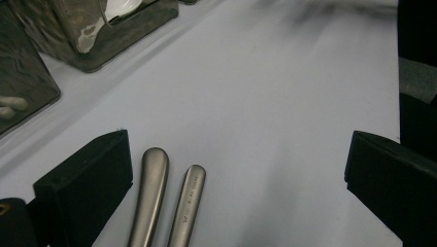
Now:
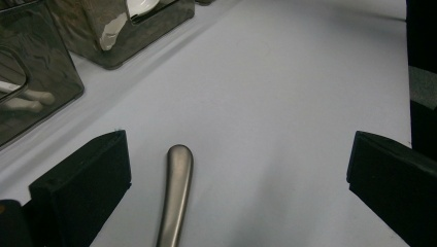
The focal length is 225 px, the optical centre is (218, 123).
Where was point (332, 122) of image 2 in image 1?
[317, 120]
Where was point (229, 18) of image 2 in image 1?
[214, 16]
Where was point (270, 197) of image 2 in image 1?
[249, 199]
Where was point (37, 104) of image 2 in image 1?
[8, 110]
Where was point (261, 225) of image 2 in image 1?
[237, 230]
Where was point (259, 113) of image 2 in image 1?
[241, 113]
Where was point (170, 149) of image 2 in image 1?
[145, 152]
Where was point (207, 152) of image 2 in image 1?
[185, 155]
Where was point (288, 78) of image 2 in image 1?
[272, 76]
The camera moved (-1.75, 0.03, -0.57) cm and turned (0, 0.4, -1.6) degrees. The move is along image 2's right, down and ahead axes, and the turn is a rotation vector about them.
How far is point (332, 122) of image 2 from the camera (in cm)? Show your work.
In image 1: (317, 120)
Lens distortion: small
With the camera's turn undone = (317, 120) rotated by (0, -0.4, 1.6) degrees = (315, 123)
Disparity in x = 315 - 332 = -17 px
Pixels from centre = 315 - 218 = 97 px
Depth = (focal length * move right - pixels from centre * move ahead) / disparity = (225 * (-1.75) - 97 * (-0.57)) / (-17) = (-393.75 - (-55.29)) / (-17) = -338.46 / (-17) = 19.9 cm
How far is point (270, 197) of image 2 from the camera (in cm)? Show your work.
In image 1: (249, 199)
Lens distortion: small
With the camera's turn undone = (249, 199) rotated by (0, -0.4, 1.6) degrees = (245, 200)
Disparity in x = 245 - 270 = -25 px
Pixels from centre = 245 - 218 = 27 px
Depth = (focal length * move right - pixels from centre * move ahead) / disparity = (225 * (-1.75) - 27 * (-0.57)) / (-25) = (-393.75 - (-15.39)) / (-25) = -378.36 / (-25) = 15.1 cm
